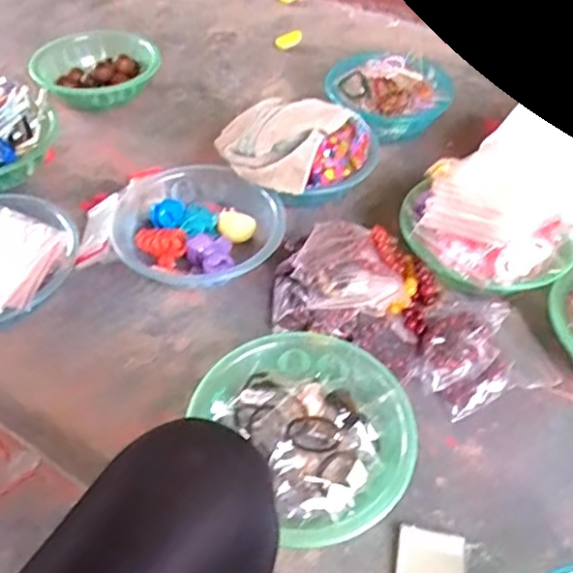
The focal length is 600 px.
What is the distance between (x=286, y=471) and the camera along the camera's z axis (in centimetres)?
62.4

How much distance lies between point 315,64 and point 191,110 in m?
0.288

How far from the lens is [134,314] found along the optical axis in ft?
2.701

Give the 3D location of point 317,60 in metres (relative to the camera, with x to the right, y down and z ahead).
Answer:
(0.066, -0.473, 1.259)

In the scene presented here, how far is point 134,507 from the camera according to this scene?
1.339ft

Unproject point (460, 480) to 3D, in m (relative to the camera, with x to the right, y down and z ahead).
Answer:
(0.195, 0.218, 0.675)

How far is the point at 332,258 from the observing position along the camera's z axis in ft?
2.467

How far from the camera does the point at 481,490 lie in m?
0.670

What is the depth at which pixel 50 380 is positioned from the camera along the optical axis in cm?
76.4

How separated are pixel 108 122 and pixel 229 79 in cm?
25.2

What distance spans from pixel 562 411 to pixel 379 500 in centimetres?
29.0

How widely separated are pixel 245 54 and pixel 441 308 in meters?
0.760

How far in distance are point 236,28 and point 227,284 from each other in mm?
791

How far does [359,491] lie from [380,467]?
1.31 inches

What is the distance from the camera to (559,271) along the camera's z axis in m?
0.781

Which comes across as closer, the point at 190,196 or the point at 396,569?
the point at 396,569

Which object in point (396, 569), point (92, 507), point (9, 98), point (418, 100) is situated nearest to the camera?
point (92, 507)

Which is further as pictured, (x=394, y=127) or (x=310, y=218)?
(x=394, y=127)

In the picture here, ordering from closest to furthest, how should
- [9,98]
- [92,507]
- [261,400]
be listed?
[92,507]
[261,400]
[9,98]

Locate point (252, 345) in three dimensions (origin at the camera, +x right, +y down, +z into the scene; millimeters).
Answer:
(-40, 68, 695)

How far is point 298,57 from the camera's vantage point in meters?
1.267

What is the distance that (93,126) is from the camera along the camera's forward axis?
1.094 meters

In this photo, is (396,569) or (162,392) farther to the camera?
(162,392)
